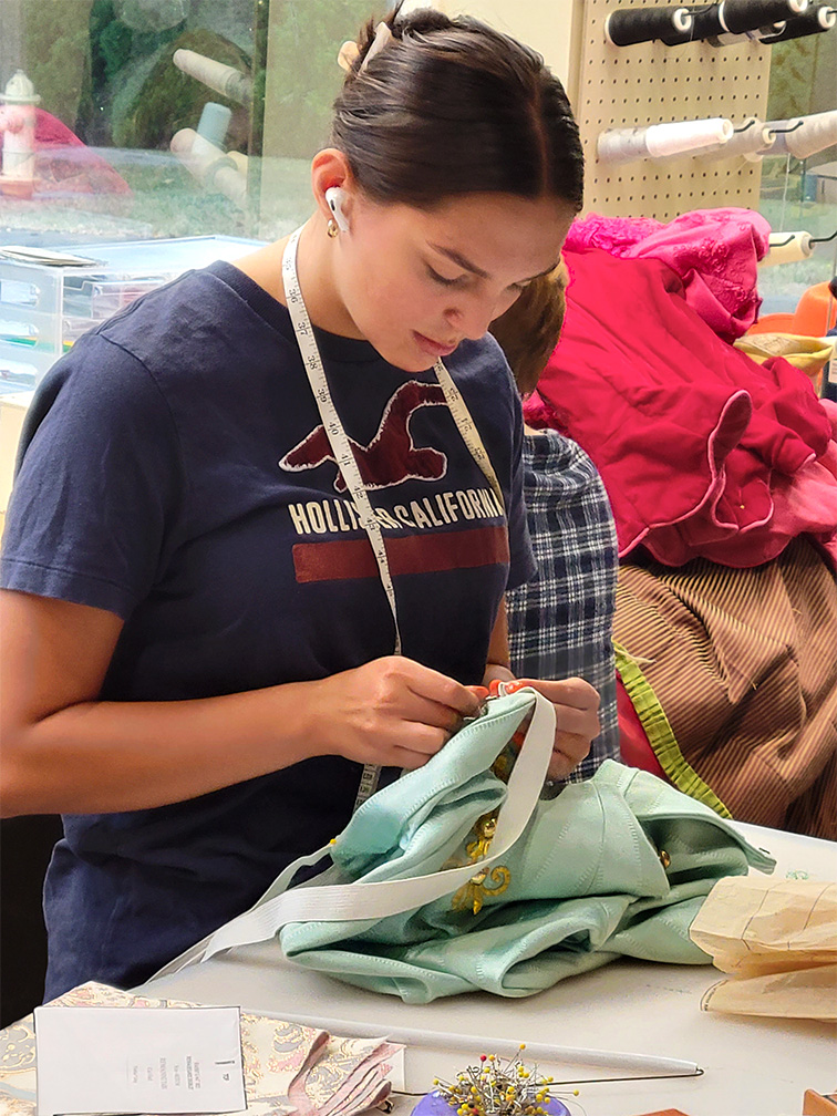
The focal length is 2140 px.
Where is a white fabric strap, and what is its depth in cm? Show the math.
Position in the image: (386, 890)
Edge pixels: (155, 978), (547, 766)
Size in the image = √((547 − 155)² + (978 − 766)²) = 446 px
Actual size ≈ 30.7 cm
Depth = focal length × actual size ÷ size in the image = 2140 × 30.7 ÷ 446 = 147.3 cm
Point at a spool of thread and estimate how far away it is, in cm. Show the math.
Position in the image: (662, 140)
Edge pixels: (597, 150), (731, 130)
Size in the image = √((731 − 597)² + (150 − 130)²) = 135 px
Actual size ≈ 17.1 cm
Depth = focal length × actual size ÷ size in the image = 2140 × 17.1 ÷ 135 = 271.1 cm
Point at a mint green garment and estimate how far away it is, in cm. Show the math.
Position in the image: (547, 889)
Edge pixels: (279, 933), (768, 856)
Size in the image = √((768 − 279)² + (933 − 856)²) = 495 px
Actual size ≈ 34.8 cm
Depth = focal length × actual size ÷ size in the image = 2140 × 34.8 ÷ 495 = 150.4 cm
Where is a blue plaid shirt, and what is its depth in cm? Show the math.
Position in the image: (567, 584)
Edge pixels: (550, 430), (584, 778)
Size in the image = √((584 − 550)² + (778 − 430)²) = 350 px
Actual size ≈ 33.8 cm
Depth = focal length × actual size ÷ size in the image = 2140 × 33.8 ÷ 350 = 206.7 cm
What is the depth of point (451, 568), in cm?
162.5
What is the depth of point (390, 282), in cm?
155.4
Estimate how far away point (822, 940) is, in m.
1.475
